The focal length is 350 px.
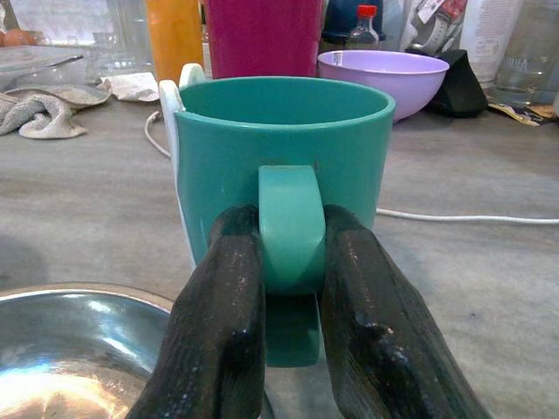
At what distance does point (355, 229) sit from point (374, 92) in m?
0.092

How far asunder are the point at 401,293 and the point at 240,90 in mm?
135

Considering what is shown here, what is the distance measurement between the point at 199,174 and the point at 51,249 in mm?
151

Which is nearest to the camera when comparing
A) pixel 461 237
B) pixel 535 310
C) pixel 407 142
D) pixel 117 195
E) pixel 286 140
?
pixel 286 140

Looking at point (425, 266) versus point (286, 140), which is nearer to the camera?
point (286, 140)

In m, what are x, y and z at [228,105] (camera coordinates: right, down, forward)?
(-0.024, -0.049, 0.171)

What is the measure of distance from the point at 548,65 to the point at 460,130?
6.89 inches

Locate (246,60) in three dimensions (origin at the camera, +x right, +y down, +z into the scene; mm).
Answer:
(-25, -118, 284)

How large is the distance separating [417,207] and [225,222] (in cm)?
20.4

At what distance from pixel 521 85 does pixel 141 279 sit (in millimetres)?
517

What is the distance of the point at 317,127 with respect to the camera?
9.8cm

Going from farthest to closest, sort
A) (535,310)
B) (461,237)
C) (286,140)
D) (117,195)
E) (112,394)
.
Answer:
(117,195) → (461,237) → (535,310) → (112,394) → (286,140)

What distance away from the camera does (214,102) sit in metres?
0.166

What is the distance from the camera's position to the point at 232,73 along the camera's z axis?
0.963 feet

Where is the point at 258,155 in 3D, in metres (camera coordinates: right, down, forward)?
(-0.005, -0.014, 0.100)

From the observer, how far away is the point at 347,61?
0.443m

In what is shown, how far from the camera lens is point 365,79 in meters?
0.349

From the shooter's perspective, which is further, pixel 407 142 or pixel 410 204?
pixel 407 142

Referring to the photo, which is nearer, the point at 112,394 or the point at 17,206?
the point at 112,394

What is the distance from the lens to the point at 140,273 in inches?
7.54

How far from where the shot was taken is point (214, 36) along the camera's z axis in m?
0.285

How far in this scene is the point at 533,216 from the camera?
243 millimetres

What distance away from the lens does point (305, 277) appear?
0.076 metres
